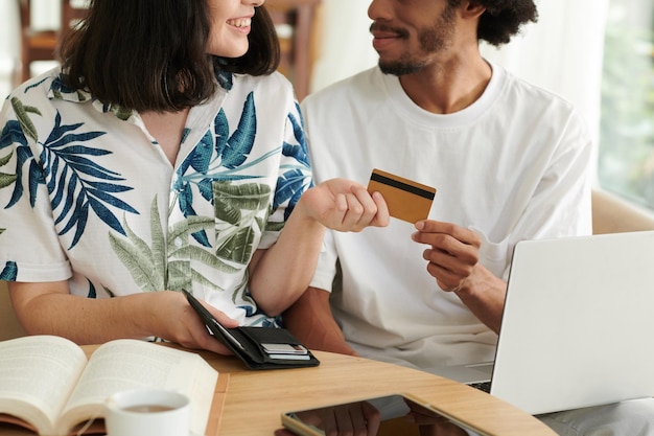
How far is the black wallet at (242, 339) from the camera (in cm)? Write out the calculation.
Opposite edges: (197, 315), (319, 364)
Real size ≈ 17.8 cm
Size in pixels = √((319 - 197)² + (364 - 315)²) = 131 px
Focal length ≈ 950 px
Distance from the camera = focal length × real size / size in pixels = 950 × 17.8 / 131 = 129.1 cm
